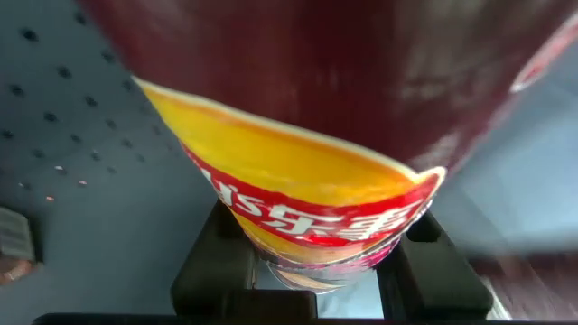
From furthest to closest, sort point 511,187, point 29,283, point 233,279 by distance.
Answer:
point 511,187 → point 29,283 → point 233,279

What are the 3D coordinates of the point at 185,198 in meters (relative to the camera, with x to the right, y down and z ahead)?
(-0.088, 0.027, 0.252)

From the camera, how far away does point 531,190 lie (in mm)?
267

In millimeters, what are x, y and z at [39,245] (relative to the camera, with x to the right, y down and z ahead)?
(-192, 61, 225)

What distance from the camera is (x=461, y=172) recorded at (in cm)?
26.9

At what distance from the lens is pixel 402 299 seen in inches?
3.05

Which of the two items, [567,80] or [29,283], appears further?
[567,80]

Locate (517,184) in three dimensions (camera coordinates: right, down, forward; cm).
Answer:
(21.0, 1.7, 26.9)

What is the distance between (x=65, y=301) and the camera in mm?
212

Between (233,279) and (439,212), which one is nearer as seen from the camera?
(233,279)

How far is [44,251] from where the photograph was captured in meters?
0.224

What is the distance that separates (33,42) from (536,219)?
1.232 feet

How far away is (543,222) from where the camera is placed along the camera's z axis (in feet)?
0.832

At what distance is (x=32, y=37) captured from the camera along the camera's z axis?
5.64 inches

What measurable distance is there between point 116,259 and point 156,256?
3.1cm

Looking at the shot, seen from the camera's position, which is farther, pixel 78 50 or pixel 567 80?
pixel 567 80

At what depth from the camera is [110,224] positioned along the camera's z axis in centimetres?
23.8

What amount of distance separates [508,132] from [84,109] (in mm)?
368

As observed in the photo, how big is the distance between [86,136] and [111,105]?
33mm

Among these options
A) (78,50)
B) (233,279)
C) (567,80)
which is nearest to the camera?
(233,279)

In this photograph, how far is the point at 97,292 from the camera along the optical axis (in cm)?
21.9

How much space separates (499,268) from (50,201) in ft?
1.190

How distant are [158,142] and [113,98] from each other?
0.055 metres
